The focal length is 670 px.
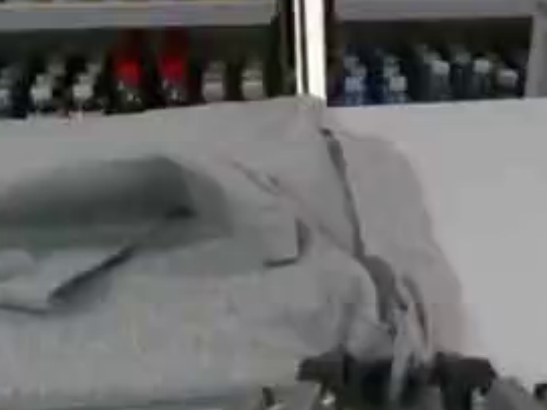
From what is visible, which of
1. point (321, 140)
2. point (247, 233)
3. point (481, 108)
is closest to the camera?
point (247, 233)

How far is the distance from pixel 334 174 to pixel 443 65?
959 millimetres

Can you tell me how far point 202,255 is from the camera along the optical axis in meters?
0.270

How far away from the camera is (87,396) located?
0.678 ft

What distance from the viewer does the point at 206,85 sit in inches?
48.53

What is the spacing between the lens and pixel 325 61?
1.145 metres

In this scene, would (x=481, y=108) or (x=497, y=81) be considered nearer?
(x=481, y=108)

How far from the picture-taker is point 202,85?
1.240 m

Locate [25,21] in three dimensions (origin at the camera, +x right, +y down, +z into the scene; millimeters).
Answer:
(-384, -288, 1141)

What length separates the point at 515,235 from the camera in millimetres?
283

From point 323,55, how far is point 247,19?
0.490 feet

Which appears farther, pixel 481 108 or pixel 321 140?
pixel 481 108

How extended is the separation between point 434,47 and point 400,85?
13.0 cm

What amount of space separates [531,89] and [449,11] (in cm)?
22.8

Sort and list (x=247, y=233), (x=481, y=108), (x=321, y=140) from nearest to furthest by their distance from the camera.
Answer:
(x=247, y=233) < (x=321, y=140) < (x=481, y=108)

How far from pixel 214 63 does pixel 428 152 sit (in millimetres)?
927

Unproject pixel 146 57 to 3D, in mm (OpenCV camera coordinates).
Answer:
(-219, -261, 1252)

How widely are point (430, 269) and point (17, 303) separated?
151mm

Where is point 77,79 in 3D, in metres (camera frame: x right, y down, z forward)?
(-0.332, -0.215, 1.237)

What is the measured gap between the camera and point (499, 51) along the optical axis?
128.4cm

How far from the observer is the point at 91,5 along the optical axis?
44.97 inches

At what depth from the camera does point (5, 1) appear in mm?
1160
